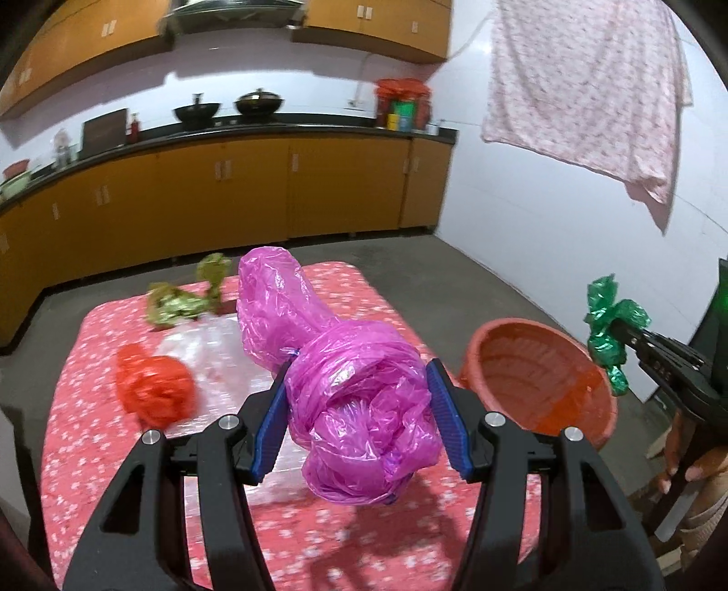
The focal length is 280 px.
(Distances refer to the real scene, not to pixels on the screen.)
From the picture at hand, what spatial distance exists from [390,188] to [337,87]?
0.965 metres

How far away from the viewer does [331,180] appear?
63.46 inches

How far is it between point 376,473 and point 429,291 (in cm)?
144.0

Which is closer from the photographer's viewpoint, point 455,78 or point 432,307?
point 432,307

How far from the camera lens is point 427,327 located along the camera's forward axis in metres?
1.233

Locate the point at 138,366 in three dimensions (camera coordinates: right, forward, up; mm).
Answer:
(-213, 194, -67)

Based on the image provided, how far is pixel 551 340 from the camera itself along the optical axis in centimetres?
43.5

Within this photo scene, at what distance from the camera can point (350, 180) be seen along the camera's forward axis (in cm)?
166.1

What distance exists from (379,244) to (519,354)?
154.7cm

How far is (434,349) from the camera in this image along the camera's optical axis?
1114 mm

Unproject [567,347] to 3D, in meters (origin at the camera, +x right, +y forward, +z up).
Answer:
(0.378, 0.415, -0.096)

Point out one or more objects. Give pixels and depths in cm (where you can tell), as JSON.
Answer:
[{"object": "pink bag", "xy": [346, 386], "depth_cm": 9.7}, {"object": "olive wrapper", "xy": [183, 304], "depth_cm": 36.5}, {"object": "table", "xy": [90, 455]}]

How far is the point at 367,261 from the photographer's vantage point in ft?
5.554

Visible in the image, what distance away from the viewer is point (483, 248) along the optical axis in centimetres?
177.9

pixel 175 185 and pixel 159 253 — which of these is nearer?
pixel 175 185

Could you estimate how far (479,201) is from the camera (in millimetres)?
1721

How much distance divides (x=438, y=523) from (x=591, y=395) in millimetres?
368

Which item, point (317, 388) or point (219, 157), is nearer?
point (317, 388)
